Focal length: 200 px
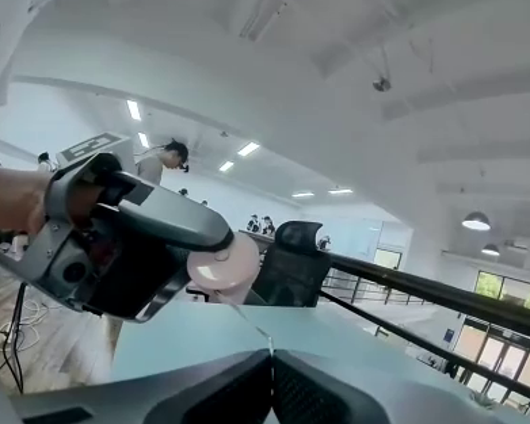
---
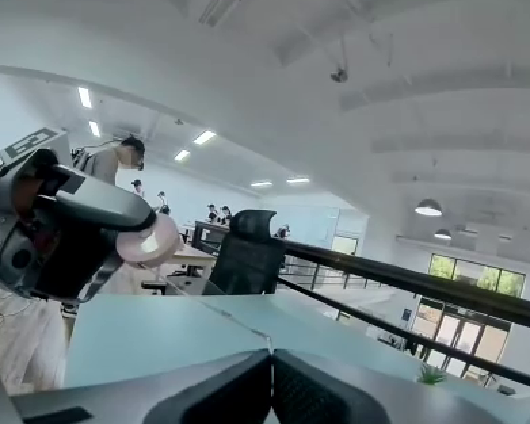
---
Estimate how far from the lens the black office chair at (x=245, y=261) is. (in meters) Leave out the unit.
1.05
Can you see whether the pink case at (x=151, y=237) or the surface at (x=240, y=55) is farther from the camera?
surface at (x=240, y=55)
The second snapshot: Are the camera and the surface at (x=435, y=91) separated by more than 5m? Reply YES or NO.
NO
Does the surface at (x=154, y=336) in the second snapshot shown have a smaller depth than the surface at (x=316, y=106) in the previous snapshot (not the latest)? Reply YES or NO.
YES
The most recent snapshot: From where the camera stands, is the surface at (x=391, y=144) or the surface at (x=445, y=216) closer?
surface at (x=391, y=144)
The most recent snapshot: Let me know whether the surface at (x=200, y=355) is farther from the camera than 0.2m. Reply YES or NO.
YES
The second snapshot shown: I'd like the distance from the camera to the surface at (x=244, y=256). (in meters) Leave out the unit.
1.08
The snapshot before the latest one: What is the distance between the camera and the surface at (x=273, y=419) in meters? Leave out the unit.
0.21
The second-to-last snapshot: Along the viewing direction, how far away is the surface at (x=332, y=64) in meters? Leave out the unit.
2.51
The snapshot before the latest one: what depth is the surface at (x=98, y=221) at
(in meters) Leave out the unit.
0.13
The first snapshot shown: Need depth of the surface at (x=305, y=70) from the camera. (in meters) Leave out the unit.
2.61
